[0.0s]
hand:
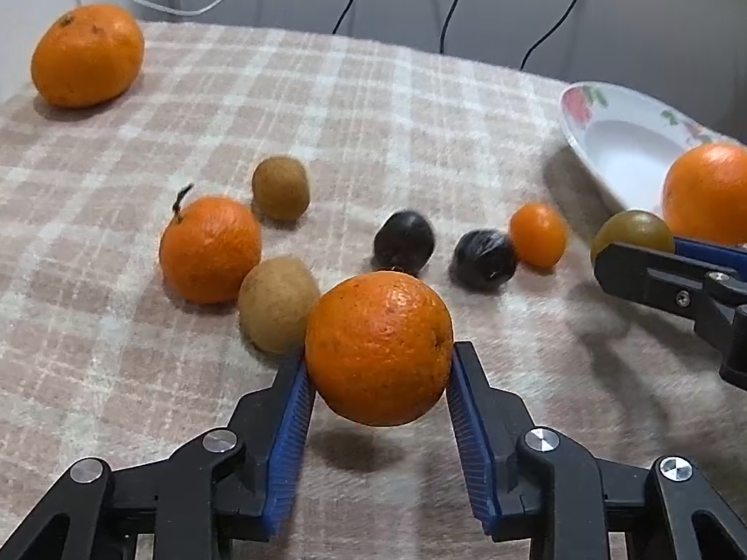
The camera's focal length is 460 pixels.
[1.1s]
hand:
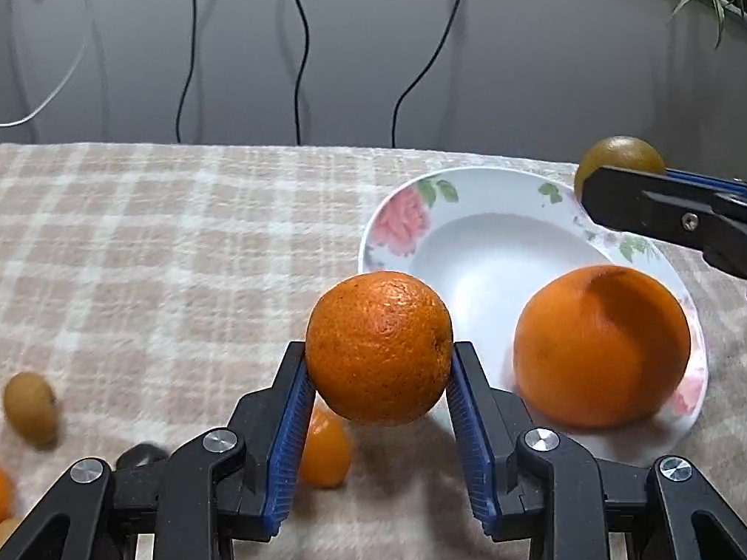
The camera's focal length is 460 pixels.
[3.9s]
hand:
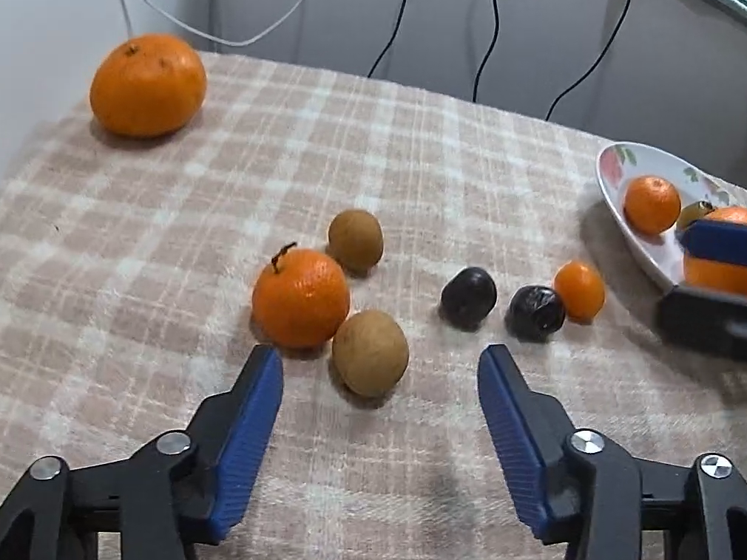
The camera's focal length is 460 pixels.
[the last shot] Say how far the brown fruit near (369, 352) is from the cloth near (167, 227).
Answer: 116 millimetres
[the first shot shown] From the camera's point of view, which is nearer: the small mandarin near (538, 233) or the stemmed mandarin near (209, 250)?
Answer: the stemmed mandarin
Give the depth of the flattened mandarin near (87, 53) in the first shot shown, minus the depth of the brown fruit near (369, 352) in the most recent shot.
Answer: 47 millimetres
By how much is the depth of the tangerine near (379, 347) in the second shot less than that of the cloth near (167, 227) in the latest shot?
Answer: 101 millimetres
